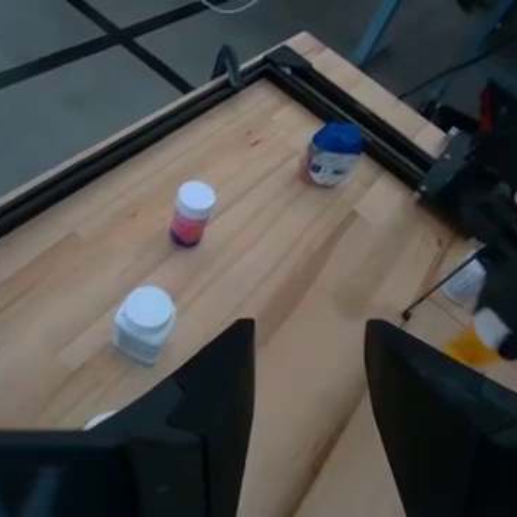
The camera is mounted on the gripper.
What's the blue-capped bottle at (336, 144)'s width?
I'd put it at 7 cm.
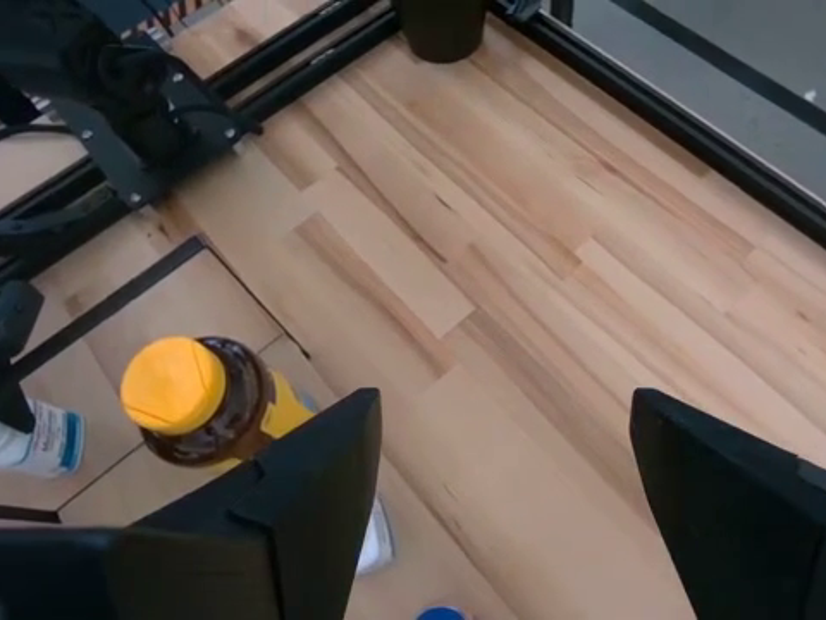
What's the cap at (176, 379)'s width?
I'd put it at 5 cm.
